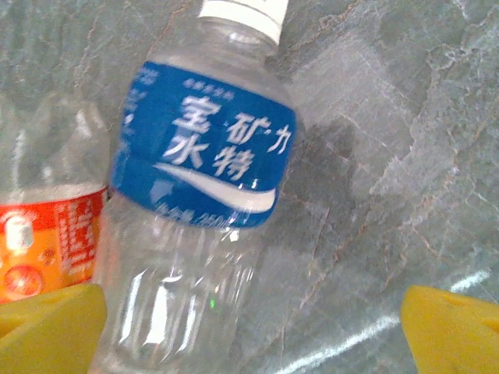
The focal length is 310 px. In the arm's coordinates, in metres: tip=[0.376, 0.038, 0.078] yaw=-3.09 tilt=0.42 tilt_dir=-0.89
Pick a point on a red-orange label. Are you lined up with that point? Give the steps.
Red-orange label: at (49, 238)
Going straight down, the gripper lands at: (285, 240)
Offset right in the image ≈ -0.091 m
Offset up in the image ≈ 0.009 m
Image right, in the arm's axes = (cos(yaw), sin(yaw)) = (cos(-3.09), sin(-3.09)) = (-0.999, -0.052)
Image up, in the arm's axes = (-sin(yaw), cos(yaw)) = (0.052, -0.999)
Move = offset right · image right + offset up · image up = -0.091 · (-0.999, -0.052) + 0.009 · (0.052, -0.999) = (0.091, -0.004) m
New position = tip + move = (0.376, 0.038) + (0.091, -0.004) = (0.467, 0.034) m
Distance to move = √(0.091² + (-0.004)²) = 0.091 m
Lined up (within 0.02 m)? 0.091 ≥ 0.02, so no
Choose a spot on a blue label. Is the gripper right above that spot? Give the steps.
Blue label: at (207, 143)
Going straight down, the gripper lands at: (285, 240)
Offset right in the image ≈ -0.015 m
Offset up in the image ≈ 0.047 m
Image right, in the arm's axes = (cos(yaw), sin(yaw)) = (cos(-3.09), sin(-3.09)) = (-0.999, -0.052)
Image up, in the arm's axes = (-sin(yaw), cos(yaw)) = (0.052, -0.999)
Move = offset right · image right + offset up · image up = -0.015 · (-0.999, -0.052) + 0.047 · (0.052, -0.999) = (0.017, -0.046) m
New position = tip + move = (0.376, 0.038) + (0.017, -0.046) = (0.393, -0.008) m
Distance to move = √(0.017² + (-0.046)²) = 0.049 m
Lined up (within 0.02 m)? 0.049 ≥ 0.02, so no
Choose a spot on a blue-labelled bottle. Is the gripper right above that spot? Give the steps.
Blue-labelled bottle: at (208, 126)
Going straight down, the gripper lands at: (285, 240)
Offset right in the image ≈ -0.014 m
Offset up in the image ≈ 0.052 m
Image right, in the arm's axes = (cos(yaw), sin(yaw)) = (cos(-3.09), sin(-3.09)) = (-0.999, -0.052)
Image up, in the arm's axes = (-sin(yaw), cos(yaw)) = (0.052, -0.999)
Move = offset right · image right + offset up · image up = -0.014 · (-0.999, -0.052) + 0.052 · (0.052, -0.999) = (0.017, -0.051) m
New position = tip + move = (0.376, 0.038) + (0.017, -0.051) = (0.393, -0.013) m
Distance to move = √(0.017² + (-0.051)²) = 0.054 m
Lined up (within 0.02 m)? 0.054 ≥ 0.02, so no
